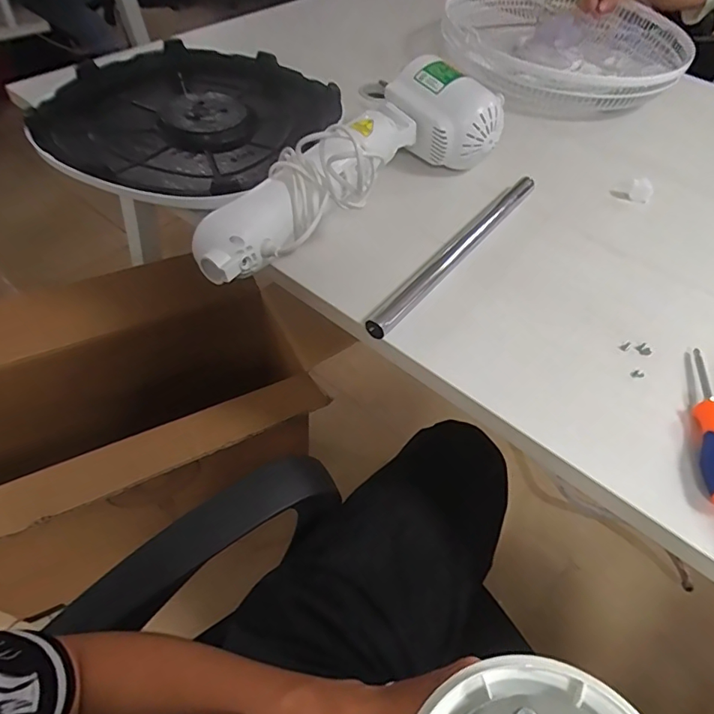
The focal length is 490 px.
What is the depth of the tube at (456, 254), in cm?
58.9
